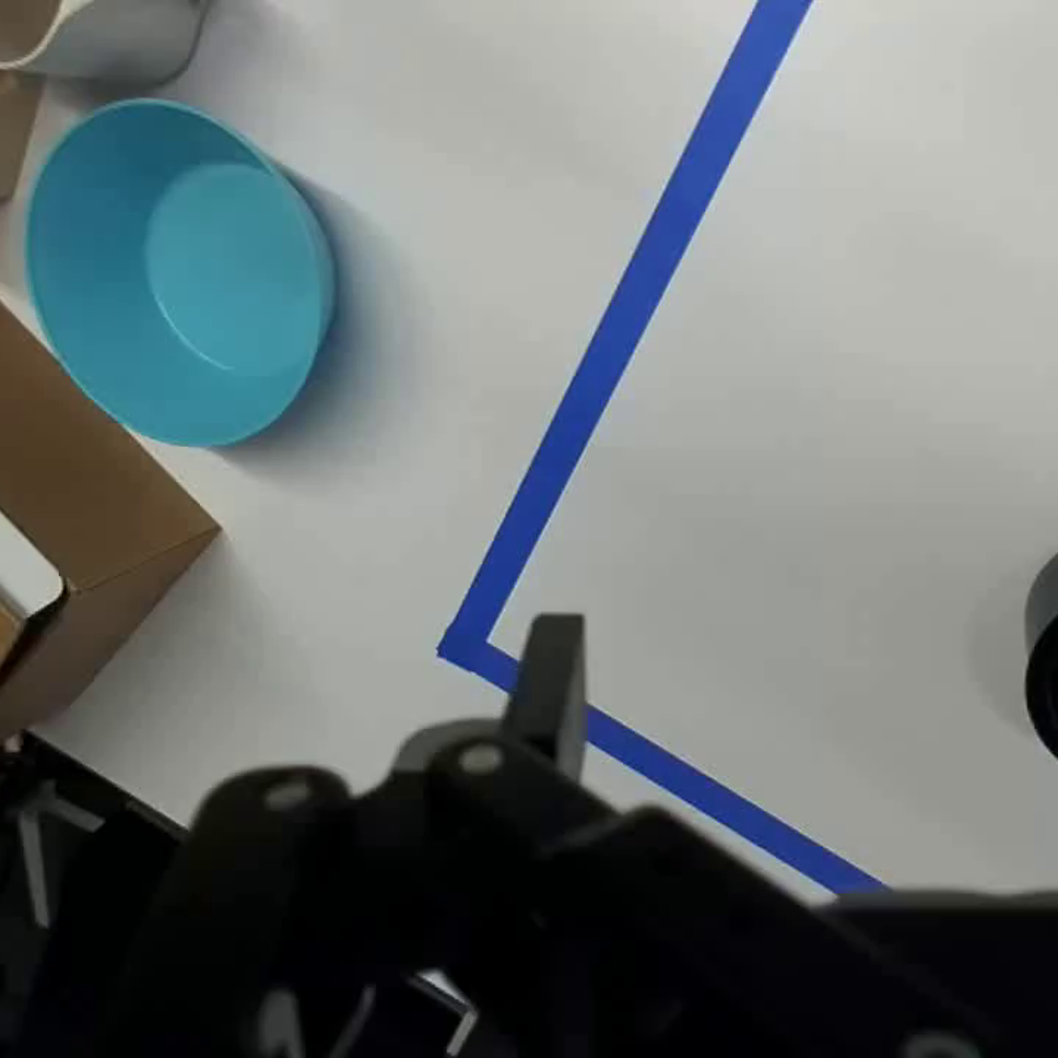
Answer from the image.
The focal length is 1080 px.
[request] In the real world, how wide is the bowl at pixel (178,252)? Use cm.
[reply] Somewhere near 17.9 cm.
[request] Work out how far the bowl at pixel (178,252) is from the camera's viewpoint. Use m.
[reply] Its depth is about 0.625 m.
